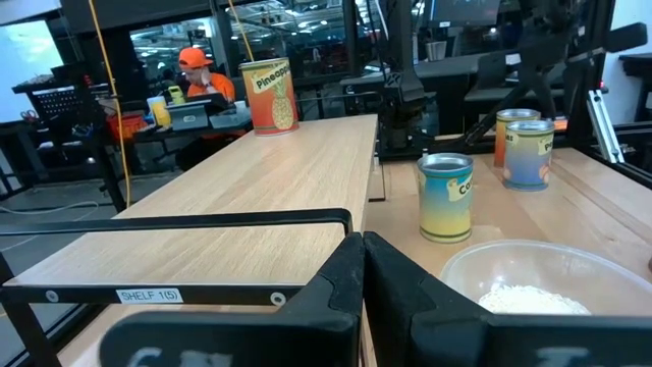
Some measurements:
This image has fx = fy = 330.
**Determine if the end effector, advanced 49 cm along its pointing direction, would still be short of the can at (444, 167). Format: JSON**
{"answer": false}

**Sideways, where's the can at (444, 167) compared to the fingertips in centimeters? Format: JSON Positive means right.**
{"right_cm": 12.9}

